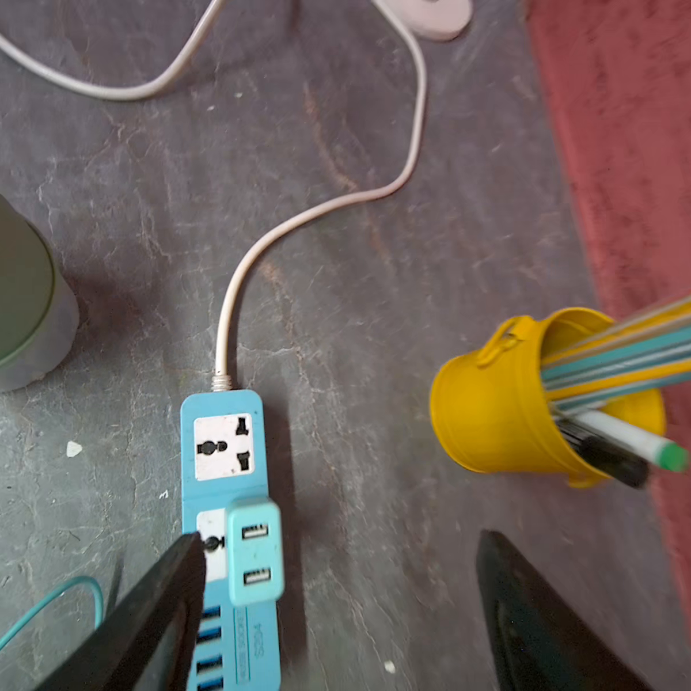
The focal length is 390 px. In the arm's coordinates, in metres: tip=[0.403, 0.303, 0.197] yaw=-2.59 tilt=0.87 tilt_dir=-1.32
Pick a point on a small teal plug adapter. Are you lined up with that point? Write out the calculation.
Small teal plug adapter: at (253, 519)
Going straight down, the gripper lands at: (272, 526)
Offset right in the image: about -0.009 m
Offset up in the image: about 0.003 m
Image right, in the arm's axes = (cos(yaw), sin(yaw)) = (cos(-2.59), sin(-2.59)) = (-0.852, -0.524)
Image up, in the arm's axes = (-sin(yaw), cos(yaw)) = (0.524, -0.852)
Move = offset right * image right + offset up * image up = -0.009 * (-0.852, -0.524) + 0.003 * (0.524, -0.852) = (0.009, 0.002) m
Goal = tip + move = (0.403, 0.303) + (0.009, 0.002) = (0.412, 0.305) m
Length of the move = sqrt(0.009^2 + 0.002^2) = 0.009 m
Lined up (within 0.02 m)? 0.009 < 0.02, so yes
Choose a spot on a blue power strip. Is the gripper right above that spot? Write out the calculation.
Blue power strip: at (219, 418)
Going straight down, the gripper lands at: (272, 526)
Offset right in the image: about -0.029 m
Offset up in the image: about 0.053 m
Image right, in the arm's axes = (cos(yaw), sin(yaw)) = (cos(-2.59), sin(-2.59)) = (-0.852, -0.524)
Image up, in the arm's axes = (-sin(yaw), cos(yaw)) = (0.524, -0.852)
Move = offset right * image right + offset up * image up = -0.029 * (-0.852, -0.524) + 0.053 * (0.524, -0.852) = (0.052, -0.030) m
Goal = tip + move = (0.403, 0.303) + (0.052, -0.030) = (0.455, 0.273) m
Length of the move = sqrt(0.052^2 + (-0.030)^2) = 0.060 m
Lined up (within 0.02 m)? 0.060 >= 0.02, so no
